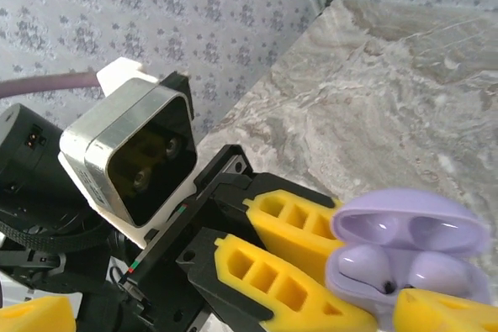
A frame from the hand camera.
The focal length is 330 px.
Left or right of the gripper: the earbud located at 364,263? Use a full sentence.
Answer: Relative to the gripper, the earbud located at 364,263 is on the right.
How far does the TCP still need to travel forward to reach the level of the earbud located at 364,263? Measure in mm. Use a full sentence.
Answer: Along where the gripper points, the separation between its tips and the earbud located at 364,263 is 17 mm.
